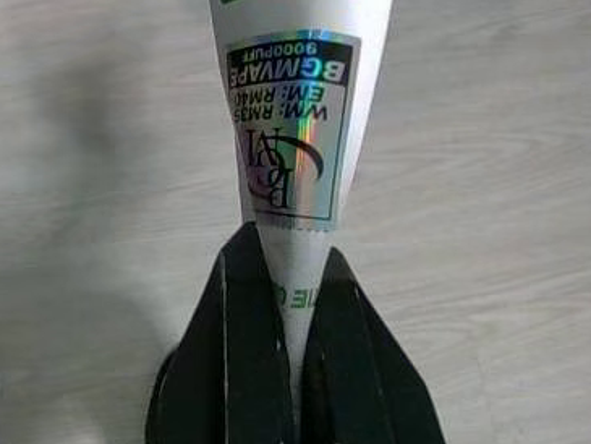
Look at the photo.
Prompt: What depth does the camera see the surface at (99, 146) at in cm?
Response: 69.2 cm

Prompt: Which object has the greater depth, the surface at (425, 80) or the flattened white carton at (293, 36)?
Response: The surface at (425, 80)

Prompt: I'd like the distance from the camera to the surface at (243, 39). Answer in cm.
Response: 7.3 cm

